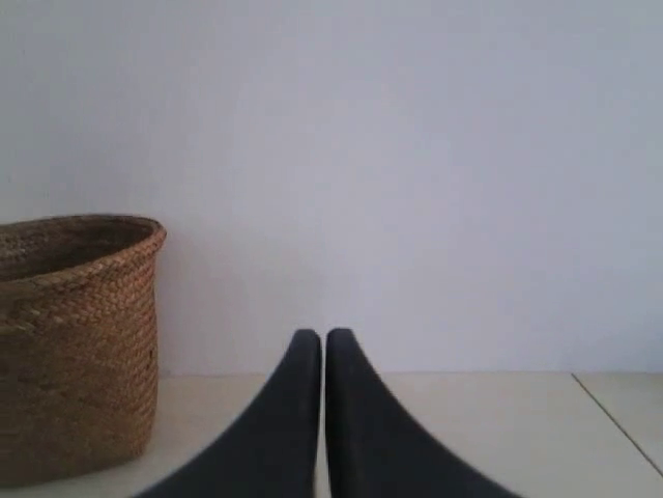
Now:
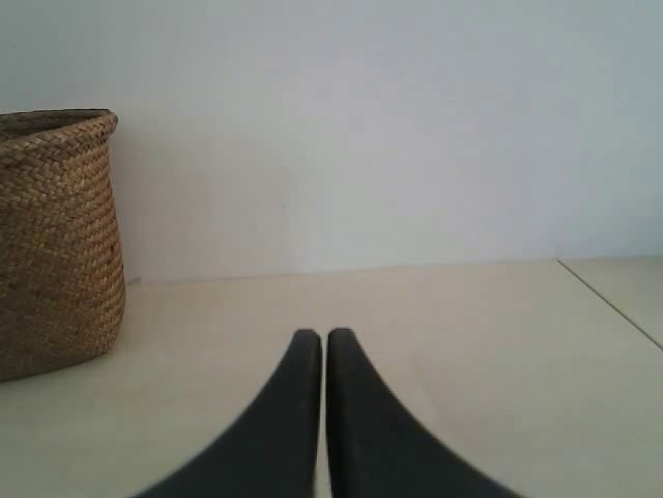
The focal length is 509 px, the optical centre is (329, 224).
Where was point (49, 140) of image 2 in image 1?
[109, 265]
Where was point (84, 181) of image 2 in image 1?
[134, 294]
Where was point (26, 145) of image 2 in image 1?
[90, 271]
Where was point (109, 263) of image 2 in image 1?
[147, 368]
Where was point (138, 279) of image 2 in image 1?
[167, 372]
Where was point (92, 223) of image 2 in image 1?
[137, 332]
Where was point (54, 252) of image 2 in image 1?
[102, 362]
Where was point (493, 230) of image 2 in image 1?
[510, 339]
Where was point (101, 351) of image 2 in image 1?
[134, 454]
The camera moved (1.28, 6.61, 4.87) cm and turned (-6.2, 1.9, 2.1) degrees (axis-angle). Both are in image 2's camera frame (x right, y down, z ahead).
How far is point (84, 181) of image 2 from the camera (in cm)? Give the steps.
In image 1: (134, 294)
Lens distortion: small
Corrected for the turn = (134, 294) rotated by (6.2, -1.9, -2.1) degrees = (118, 246)
Parallax in y = 246 - 181 = 65 px
Pixels from centre = 246 - 224 = 22 px
Depth = (focal length * move down - pixels from centre * move ahead) / parallax = (509 * 6.61 - 22 * 4.87) / 65 = (3364.49 - 107.14) / 65 = 3257.35 / 65 = 50.1 cm
